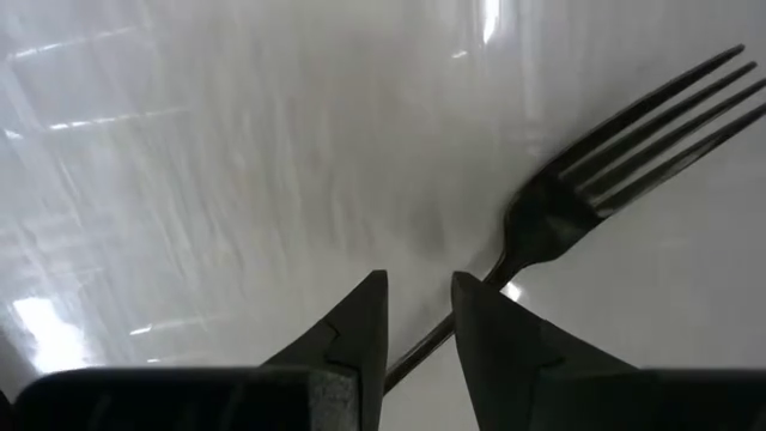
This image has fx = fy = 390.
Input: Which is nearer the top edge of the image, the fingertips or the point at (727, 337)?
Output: the fingertips
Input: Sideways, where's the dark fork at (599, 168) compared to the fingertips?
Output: right: 48 mm
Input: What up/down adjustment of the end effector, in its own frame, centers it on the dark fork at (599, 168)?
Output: up: 32 mm
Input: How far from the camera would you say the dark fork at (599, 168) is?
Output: roughly 106 mm
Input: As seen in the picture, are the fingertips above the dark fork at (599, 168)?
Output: no
